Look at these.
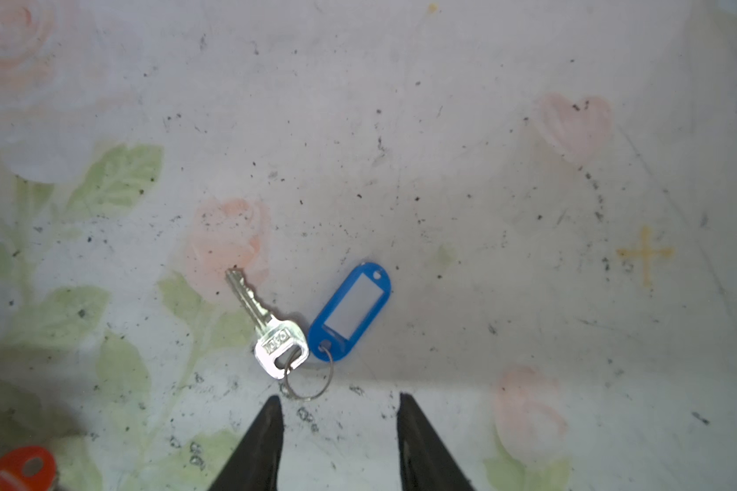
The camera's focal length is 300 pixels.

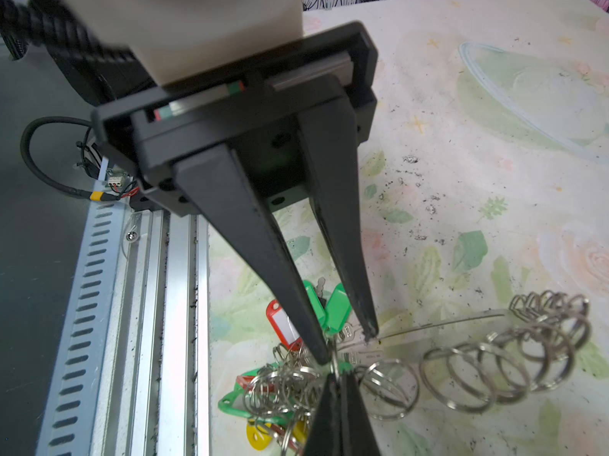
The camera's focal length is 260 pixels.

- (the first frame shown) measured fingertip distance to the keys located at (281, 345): 5 centimetres
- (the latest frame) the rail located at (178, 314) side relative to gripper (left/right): left
